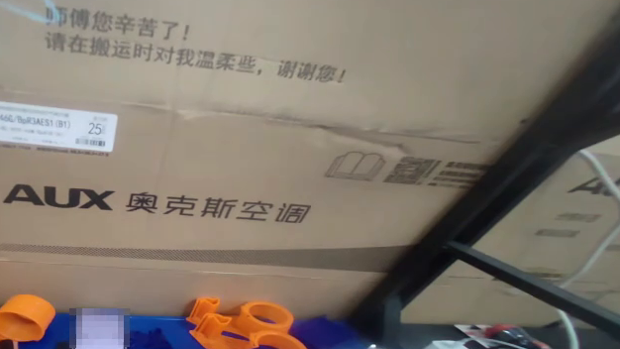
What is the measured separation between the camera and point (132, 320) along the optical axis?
390 mm

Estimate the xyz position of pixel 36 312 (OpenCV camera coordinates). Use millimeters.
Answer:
(-310, 221, 278)

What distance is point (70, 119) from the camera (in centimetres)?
28.1

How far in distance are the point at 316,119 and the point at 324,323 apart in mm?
466

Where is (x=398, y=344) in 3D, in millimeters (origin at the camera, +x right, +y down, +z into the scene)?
(155, 378, 634)

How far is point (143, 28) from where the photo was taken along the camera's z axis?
306 millimetres

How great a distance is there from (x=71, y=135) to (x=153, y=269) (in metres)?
0.273

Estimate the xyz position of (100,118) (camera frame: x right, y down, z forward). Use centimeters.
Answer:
(-18.8, -8.7, 29.7)

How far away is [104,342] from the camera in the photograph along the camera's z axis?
0.330m

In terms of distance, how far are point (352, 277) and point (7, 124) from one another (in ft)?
1.877

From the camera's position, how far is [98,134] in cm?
30.2

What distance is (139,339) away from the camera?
1.196 feet

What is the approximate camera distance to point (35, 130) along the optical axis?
26.5cm

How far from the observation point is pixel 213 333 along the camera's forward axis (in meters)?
0.431

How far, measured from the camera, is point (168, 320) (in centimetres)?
42.7
